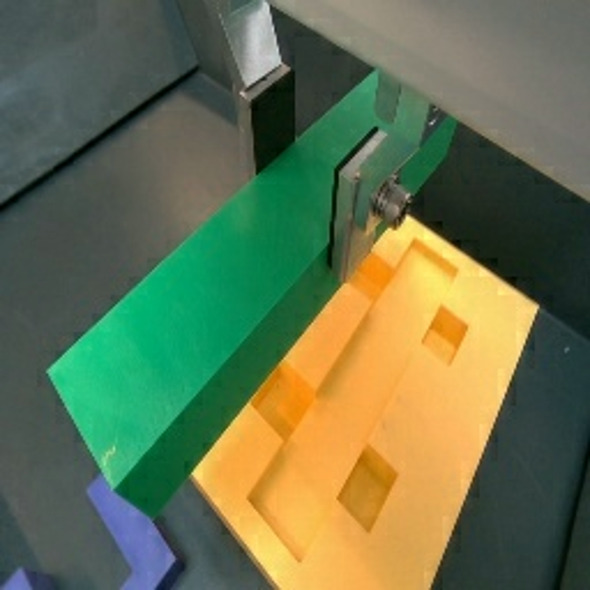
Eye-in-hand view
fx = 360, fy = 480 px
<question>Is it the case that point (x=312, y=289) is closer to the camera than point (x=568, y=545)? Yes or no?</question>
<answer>yes</answer>
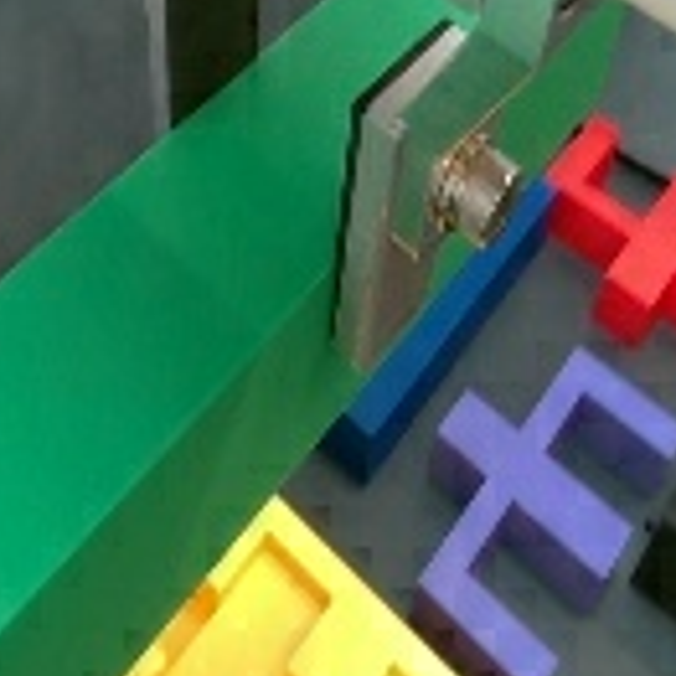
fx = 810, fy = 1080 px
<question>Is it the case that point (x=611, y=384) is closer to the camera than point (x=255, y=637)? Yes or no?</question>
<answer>no</answer>
